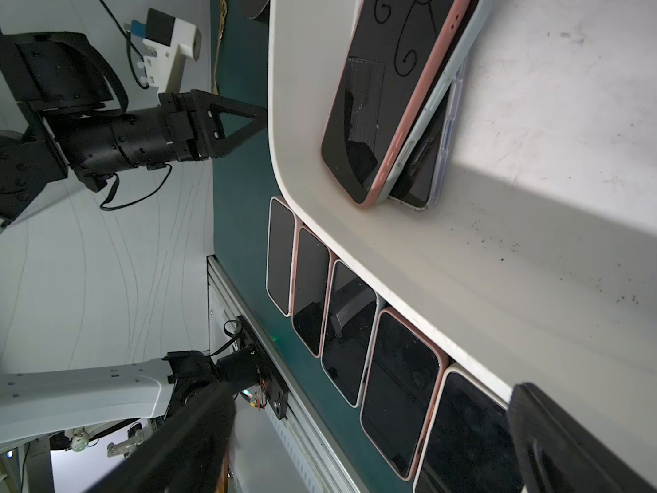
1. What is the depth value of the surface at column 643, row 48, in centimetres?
Maybe 11.8 centimetres.
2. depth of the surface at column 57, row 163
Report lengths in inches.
It's roughly 12.4 inches from the lens.
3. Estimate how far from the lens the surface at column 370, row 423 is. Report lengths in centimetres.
I'd say 31.7 centimetres.
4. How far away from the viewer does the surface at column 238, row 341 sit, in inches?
24.4 inches.
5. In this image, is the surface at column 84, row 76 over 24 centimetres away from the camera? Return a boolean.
true
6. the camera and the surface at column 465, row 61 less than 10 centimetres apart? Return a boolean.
false
